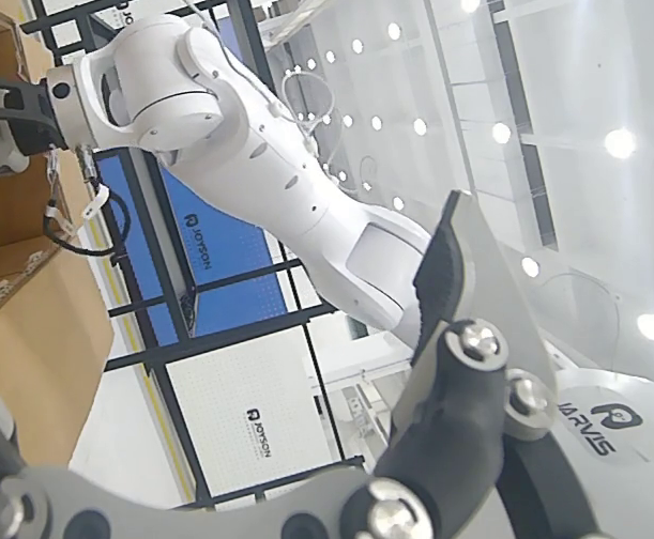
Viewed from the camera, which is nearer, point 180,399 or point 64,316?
point 64,316

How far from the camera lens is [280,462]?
13.149 ft

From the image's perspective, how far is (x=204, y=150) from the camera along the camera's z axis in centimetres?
41.3

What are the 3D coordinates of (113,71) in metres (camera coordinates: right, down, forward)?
(-0.171, -0.161, 0.379)

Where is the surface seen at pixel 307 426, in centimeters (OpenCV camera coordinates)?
(-15.2, 110.9, 396.1)

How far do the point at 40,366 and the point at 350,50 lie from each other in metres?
6.613

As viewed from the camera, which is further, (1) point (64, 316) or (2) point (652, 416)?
(2) point (652, 416)

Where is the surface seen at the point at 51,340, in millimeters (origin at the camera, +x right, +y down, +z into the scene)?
(-207, 59, 371)

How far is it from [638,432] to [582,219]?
431.2cm

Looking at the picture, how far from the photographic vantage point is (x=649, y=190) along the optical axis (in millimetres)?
3708

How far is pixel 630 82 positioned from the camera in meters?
3.448

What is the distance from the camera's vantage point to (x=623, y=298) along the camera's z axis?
4.353m

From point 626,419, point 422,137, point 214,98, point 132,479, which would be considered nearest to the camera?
point 214,98

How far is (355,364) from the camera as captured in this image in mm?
4691

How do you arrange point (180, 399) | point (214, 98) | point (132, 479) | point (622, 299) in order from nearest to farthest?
1. point (214, 98)
2. point (132, 479)
3. point (180, 399)
4. point (622, 299)

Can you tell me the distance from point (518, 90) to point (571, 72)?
2.098 feet

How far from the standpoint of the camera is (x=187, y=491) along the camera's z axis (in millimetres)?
3834

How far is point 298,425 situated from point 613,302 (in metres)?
2.539

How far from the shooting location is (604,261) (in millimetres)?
4379

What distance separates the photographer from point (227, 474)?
395.3 cm

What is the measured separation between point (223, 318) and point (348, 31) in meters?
4.360

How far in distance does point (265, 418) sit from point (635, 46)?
3351 mm

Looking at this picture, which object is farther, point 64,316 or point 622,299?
point 622,299
